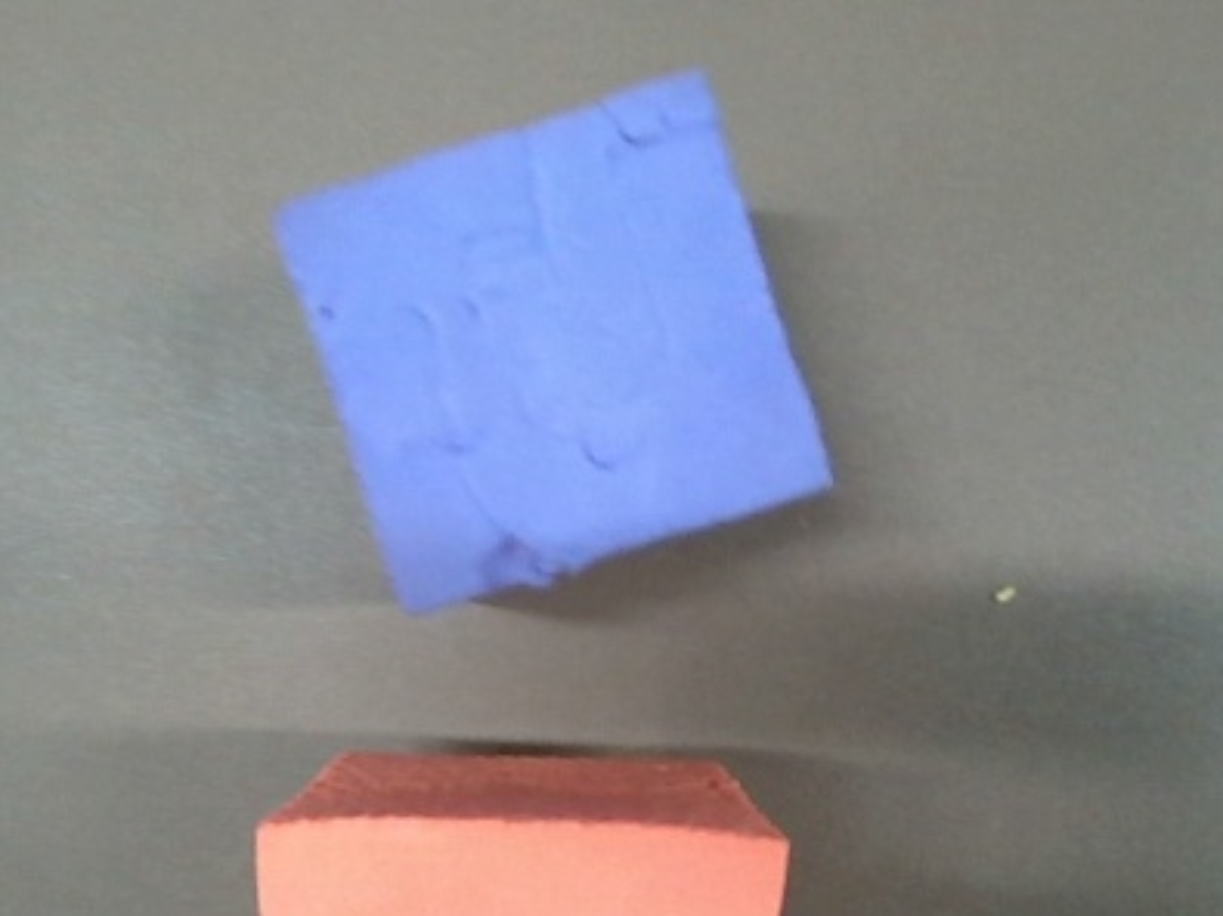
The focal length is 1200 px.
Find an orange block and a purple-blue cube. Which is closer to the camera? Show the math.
Orange block: at (521, 898), depth ≈ 13.3 cm
Purple-blue cube: at (552, 341), depth ≈ 16.0 cm
Depths: 13.3 < 16.0
Answer: orange block
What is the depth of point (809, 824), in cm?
22.0
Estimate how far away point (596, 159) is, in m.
0.16
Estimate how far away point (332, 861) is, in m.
0.13
